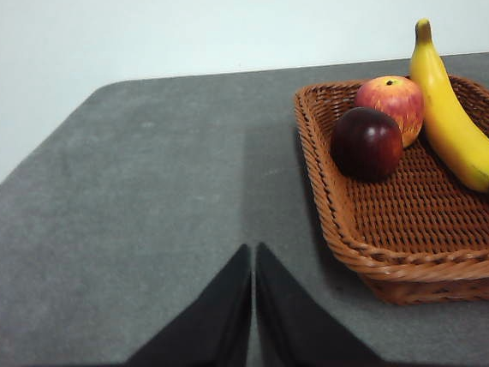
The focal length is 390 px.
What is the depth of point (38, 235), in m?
0.34
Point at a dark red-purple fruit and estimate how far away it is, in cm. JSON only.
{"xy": [367, 144], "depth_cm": 32.8}
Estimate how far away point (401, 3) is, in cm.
65.6
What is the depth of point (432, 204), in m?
0.32
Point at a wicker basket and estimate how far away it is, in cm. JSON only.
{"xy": [333, 213], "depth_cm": 24.5}
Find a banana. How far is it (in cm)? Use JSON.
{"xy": [454, 122], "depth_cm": 35.3}
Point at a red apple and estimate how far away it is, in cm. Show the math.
Location: (390, 105)
Endpoints: (369, 80), (422, 125)
Apparent size = √((422 − 369)² + (125 − 80)²) = 70 px
Actual size ≈ 6.8 cm
Depth = focal length × actual size / apparent size = 390 × 6.8 / 70 = 37.9 cm
